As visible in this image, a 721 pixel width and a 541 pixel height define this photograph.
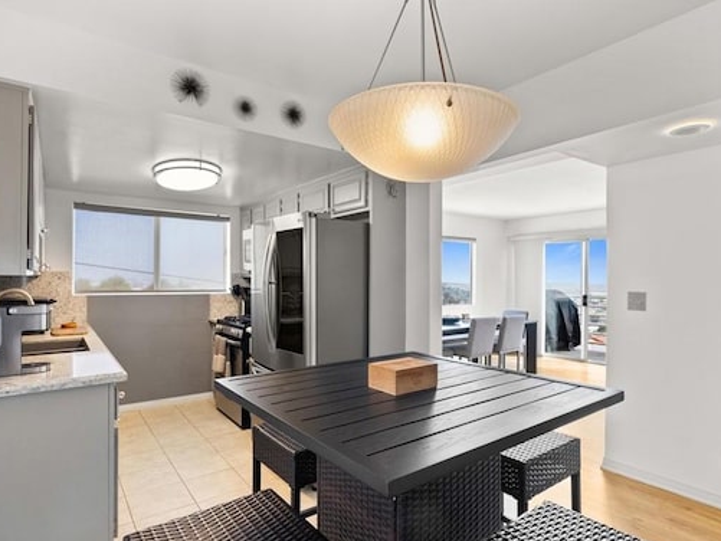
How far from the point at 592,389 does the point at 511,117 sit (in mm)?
1018

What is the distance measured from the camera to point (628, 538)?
1181mm

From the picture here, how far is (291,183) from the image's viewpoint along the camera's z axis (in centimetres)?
392

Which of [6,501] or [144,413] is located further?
[144,413]

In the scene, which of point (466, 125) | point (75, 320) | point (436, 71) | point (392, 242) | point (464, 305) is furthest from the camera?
point (464, 305)

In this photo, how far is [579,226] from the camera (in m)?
6.70

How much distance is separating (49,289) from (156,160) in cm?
191

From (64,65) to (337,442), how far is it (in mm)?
2022

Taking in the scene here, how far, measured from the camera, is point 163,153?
3.07 meters

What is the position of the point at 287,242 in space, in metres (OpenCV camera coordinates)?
(-0.51, -0.19, 3.15)

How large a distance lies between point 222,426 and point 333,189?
2302 mm

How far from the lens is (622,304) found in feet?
9.73

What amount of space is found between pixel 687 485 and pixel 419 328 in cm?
189

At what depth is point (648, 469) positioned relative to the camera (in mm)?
2789

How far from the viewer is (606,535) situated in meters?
1.19

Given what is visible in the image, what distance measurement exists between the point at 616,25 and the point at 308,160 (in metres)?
1.92

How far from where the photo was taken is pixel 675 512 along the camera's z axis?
243 cm

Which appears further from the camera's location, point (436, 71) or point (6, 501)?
point (436, 71)

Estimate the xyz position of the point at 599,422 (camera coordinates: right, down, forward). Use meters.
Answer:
(2.22, 1.41, 4.02)

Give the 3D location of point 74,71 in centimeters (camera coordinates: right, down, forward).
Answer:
(-126, -88, 203)

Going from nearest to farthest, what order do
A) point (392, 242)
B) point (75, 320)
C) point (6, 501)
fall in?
1. point (6, 501)
2. point (392, 242)
3. point (75, 320)

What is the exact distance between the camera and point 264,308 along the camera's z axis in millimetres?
3368
